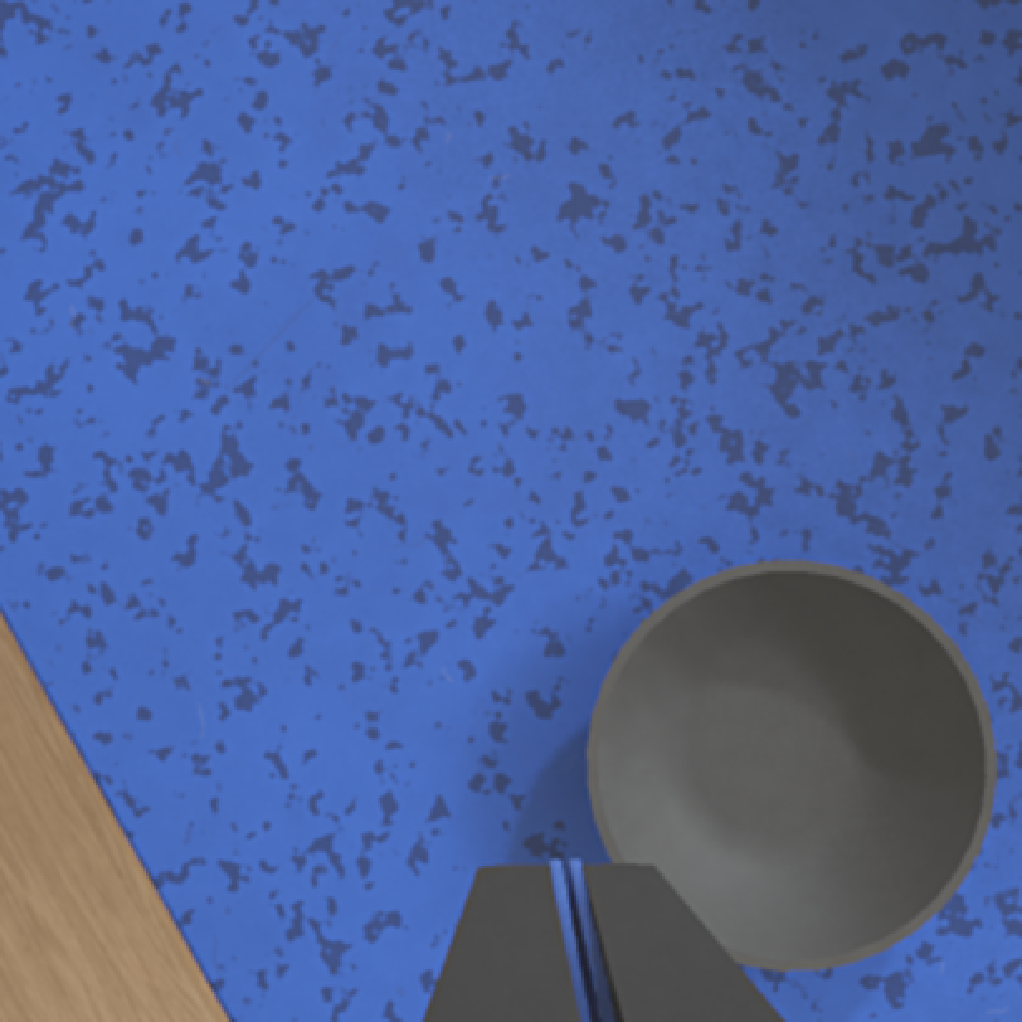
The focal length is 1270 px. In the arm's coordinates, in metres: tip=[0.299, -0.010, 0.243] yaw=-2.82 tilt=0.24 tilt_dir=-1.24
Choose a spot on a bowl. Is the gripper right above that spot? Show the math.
Bowl: pixel (794, 761)
Spot straight below the gripper: (497, 699)
Offset right in the picture: about 0.085 m
Offset up in the picture: about -0.019 m
Picture right, in the arm's axes = (cos(yaw), sin(yaw)) = (cos(-2.82), sin(-2.82)) = (-0.949, -0.316)
Picture up, in the arm's axes = (-sin(yaw), cos(yaw)) = (0.316, -0.949)
Move = offset right * picture right + offset up * picture up = 0.085 * (-0.949, -0.316) + (-0.019) * (0.316, -0.949) = (-0.087, -0.009) m
Target = tip + move = (0.299, -0.010) + (-0.087, -0.009) = (0.212, -0.019) m
Length of the move = sqrt((-0.087)^2 + (-0.009)^2) = 0.087 m
Lined up (within 0.02 m)? 0.087 >= 0.02, so no
